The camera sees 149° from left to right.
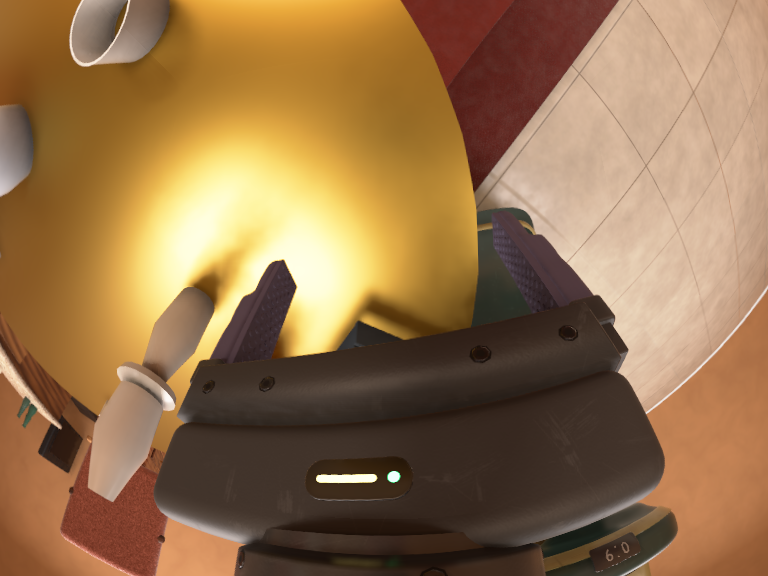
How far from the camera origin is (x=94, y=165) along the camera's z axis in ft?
0.674

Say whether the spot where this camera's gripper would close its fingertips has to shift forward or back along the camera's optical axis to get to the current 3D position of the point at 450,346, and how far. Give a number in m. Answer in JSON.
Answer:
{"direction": "back", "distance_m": 0.089}

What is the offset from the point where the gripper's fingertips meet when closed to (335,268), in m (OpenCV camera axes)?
(-0.052, -0.001, 0.149)

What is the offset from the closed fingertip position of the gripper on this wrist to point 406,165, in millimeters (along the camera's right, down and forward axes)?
(17, -86, 86)

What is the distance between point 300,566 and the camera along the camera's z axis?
0.026 m

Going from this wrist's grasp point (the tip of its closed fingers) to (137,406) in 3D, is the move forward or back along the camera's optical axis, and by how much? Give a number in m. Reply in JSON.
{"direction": "forward", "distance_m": 0.032}

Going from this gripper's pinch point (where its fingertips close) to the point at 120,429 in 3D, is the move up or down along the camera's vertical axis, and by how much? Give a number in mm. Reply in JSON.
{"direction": "down", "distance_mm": 139}

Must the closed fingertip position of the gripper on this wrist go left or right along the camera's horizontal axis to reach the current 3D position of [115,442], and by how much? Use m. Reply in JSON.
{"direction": "left", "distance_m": 0.225}

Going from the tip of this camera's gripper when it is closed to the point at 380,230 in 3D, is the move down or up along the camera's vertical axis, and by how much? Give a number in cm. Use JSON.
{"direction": "up", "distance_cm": 3.5}

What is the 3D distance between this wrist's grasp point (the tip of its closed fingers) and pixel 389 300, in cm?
17.8

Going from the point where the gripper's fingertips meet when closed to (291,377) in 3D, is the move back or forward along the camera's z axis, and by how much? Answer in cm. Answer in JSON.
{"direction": "back", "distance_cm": 8.6}

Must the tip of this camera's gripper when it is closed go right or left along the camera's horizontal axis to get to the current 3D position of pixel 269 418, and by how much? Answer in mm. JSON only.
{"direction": "left", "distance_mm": 27}

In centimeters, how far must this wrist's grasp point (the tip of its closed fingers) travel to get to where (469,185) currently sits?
14.2

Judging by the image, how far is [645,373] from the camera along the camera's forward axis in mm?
1875

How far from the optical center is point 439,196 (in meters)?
0.254

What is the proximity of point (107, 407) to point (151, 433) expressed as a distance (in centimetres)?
4.9

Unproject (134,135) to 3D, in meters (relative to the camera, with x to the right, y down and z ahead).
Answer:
(-0.257, -0.157, 0.197)

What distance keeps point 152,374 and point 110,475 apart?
0.107 metres

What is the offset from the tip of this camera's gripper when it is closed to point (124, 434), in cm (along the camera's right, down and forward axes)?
(-22.1, 14.3, 0.6)
